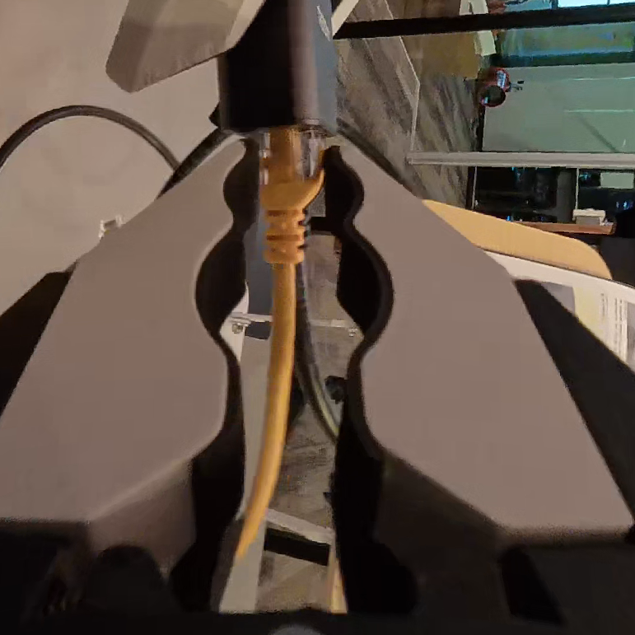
Is pixel (289, 175) or pixel (8, 377) the nearer one? Closer: pixel (8, 377)
I want to know how far pixel (46, 561) is from pixel (260, 369). Looks like 629 millimeters.
in the picture how much farther away pixel (260, 369) is than pixel (46, 561) by 627 millimeters
